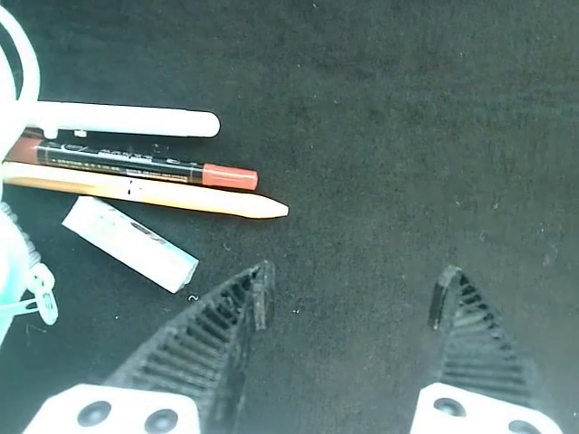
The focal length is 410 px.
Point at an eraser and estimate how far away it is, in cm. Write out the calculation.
Position in the image: (109, 230)
Endpoints: (72, 207), (190, 279)
Apparent size = sqrt((190 - 72)^2 + (279 - 207)^2) = 138 px
Real size: about 6.4 cm
Depth = focal length * real size / apparent size = 410 * 6.4 / 138 = 19.0 cm
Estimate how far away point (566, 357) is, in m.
0.22
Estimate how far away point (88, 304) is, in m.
0.21
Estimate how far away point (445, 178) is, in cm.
21.8
